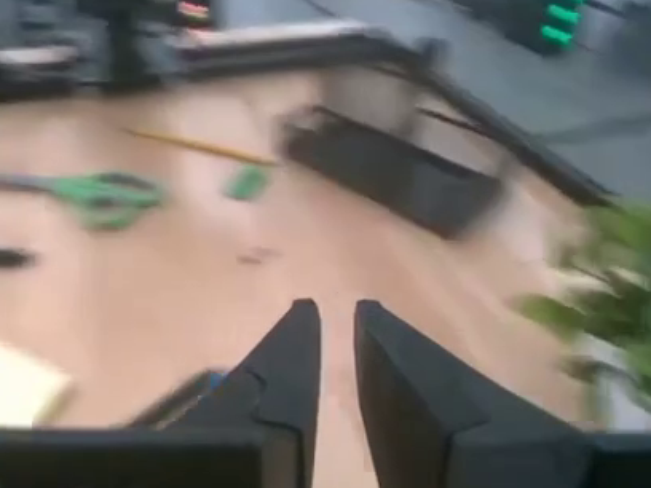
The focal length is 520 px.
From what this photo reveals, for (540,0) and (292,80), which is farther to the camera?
(540,0)

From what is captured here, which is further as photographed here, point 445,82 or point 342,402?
point 445,82

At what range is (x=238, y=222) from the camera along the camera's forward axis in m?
0.449

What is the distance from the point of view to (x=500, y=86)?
113.05 inches

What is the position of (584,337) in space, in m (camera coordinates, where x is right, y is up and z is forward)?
(0.134, -0.049, 0.281)

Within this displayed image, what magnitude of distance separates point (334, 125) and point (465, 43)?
3.162 m

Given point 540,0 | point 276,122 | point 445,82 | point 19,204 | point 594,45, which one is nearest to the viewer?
point 19,204

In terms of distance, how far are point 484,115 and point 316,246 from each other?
29.3 cm

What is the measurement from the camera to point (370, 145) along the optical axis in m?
0.525

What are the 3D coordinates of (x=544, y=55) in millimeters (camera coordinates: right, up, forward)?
(1328, 1152, 3293)

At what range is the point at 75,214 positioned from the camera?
1.448ft

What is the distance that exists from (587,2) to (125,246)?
11.671 feet

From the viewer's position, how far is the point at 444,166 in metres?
0.535

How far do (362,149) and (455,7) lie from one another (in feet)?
12.663

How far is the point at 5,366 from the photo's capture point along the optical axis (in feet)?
0.950

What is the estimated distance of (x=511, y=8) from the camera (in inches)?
134.28

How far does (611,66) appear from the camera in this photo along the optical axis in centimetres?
319.2

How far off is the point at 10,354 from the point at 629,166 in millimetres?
2492

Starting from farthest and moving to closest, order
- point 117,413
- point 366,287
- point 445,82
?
point 445,82, point 366,287, point 117,413

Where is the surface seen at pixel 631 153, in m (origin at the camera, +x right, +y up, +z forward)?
(1.320, 0.391, 2.371)

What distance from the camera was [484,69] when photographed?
3.048 meters

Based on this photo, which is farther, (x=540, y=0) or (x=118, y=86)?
(x=540, y=0)

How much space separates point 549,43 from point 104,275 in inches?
138.80
